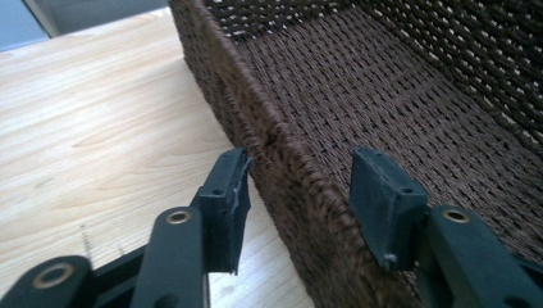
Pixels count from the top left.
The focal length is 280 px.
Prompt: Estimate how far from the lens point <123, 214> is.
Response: 21.3 cm

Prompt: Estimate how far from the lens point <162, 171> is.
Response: 23.6 cm

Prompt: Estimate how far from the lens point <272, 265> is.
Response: 19.7 cm

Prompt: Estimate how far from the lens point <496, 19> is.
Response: 25.1 cm

